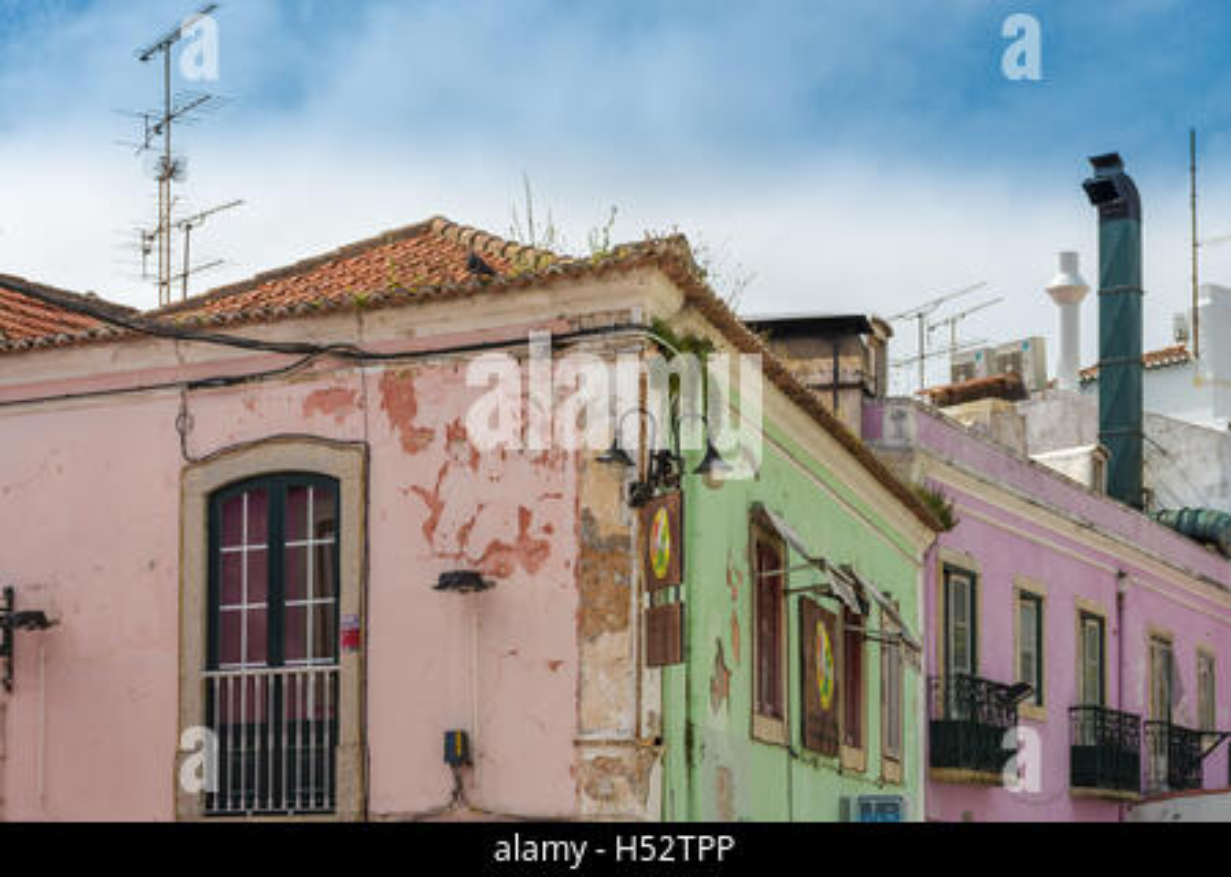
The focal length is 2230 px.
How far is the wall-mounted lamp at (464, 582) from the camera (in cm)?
1301.6
